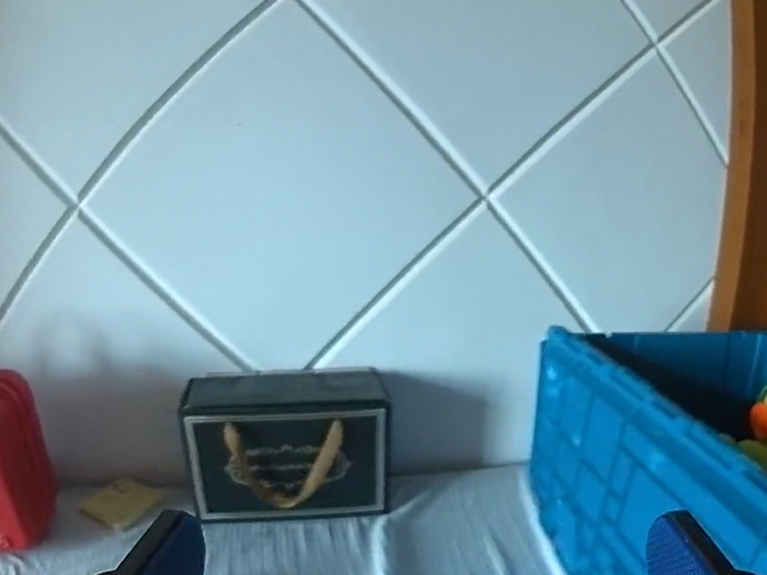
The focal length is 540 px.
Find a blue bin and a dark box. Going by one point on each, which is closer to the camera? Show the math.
Blue bin: pixel (634, 416), depth ≈ 42.9 cm
Dark box: pixel (274, 436), depth ≈ 67.5 cm
Comparison: 42.9 < 67.5
Closer to the camera: blue bin
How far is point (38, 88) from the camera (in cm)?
55.2
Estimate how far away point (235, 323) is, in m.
0.747
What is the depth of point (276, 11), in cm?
61.2
